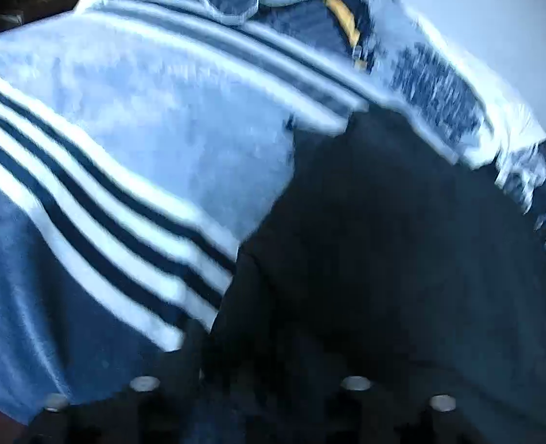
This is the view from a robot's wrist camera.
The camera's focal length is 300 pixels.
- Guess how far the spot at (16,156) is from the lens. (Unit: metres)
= 0.161
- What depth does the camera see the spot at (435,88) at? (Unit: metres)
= 0.741
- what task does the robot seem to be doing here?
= It looks like it's handling or picking up a piece of cloth, though the exact goal isn't clear.
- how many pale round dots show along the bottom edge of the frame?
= four
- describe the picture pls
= A blurry close-up of a dark, fabric-like item lying on blue cloth with white and navy stripes, with some patterned fabric towards the top right.
